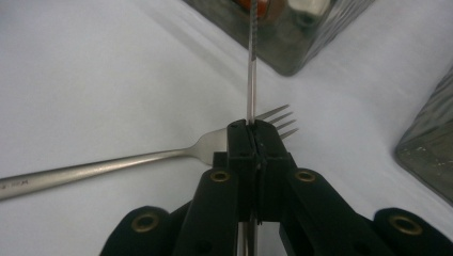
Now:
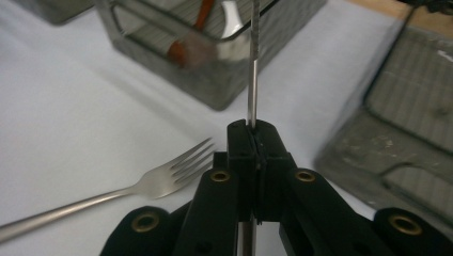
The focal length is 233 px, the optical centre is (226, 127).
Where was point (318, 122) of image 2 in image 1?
[400, 104]
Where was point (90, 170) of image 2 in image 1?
[141, 123]
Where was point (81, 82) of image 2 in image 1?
[131, 23]
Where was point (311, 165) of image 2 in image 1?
[389, 154]
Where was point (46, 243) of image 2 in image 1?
[96, 196]
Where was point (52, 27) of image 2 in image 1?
out of view
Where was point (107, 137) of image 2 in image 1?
[160, 88]
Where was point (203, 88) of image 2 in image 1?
[277, 45]
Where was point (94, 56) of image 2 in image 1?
out of view
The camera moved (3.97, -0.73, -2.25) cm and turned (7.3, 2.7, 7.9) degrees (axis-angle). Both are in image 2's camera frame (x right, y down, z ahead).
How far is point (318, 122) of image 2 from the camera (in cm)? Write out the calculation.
Match in image 1: (400, 104)
Lens distortion: small
With the camera's turn undone = (400, 104) rotated by (-7.3, -2.7, -7.9) degrees = (379, 112)
Shift in x = 379 - 318 = 61 px
Pixels from centre = 379 - 226 = 153 px
Depth = (focal length · move right - pixels from centre · move ahead) / shift = (233 · 3.97 - 153 · (-2.25)) / 61 = (925.01 - (-344.25)) / 61 = 1269.26 / 61 = 20.8 cm
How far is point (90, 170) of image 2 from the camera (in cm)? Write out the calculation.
Match in image 1: (141, 123)
Lens distortion: small
With the camera's turn undone = (141, 123) rotated by (-7.3, -2.7, -7.9) degrees = (130, 166)
Shift in x = 130 - 90 = 40 px
Pixels from centre = 130 - 226 = -96 px
Depth = (focal length · move right - pixels from centre · move ahead) / shift = (233 · 3.97 - (-96) · (-2.25)) / 40 = (925.01 - 216) / 40 = 709.01 / 40 = 17.7 cm
